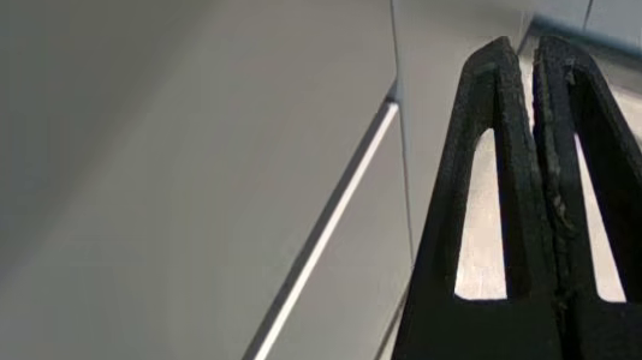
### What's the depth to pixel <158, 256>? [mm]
307

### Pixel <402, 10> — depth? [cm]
44.3

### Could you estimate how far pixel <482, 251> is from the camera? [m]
0.917

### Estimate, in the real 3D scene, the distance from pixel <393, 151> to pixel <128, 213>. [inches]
11.6

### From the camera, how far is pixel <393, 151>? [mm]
546

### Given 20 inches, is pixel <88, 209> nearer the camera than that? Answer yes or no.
Yes

